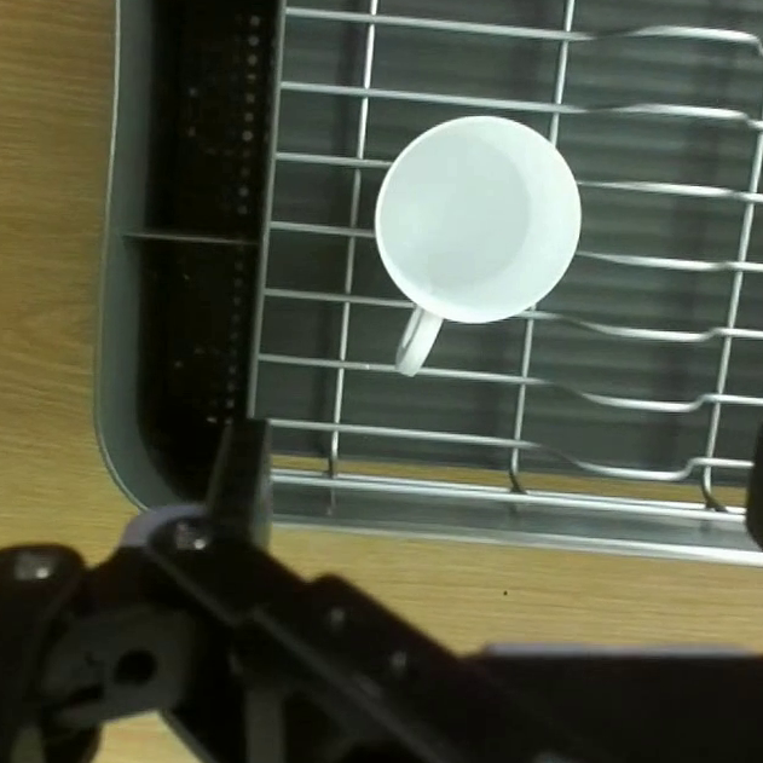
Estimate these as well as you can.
Q: Please work out how wide the cup is.
A: The cup: about 74 millimeters.
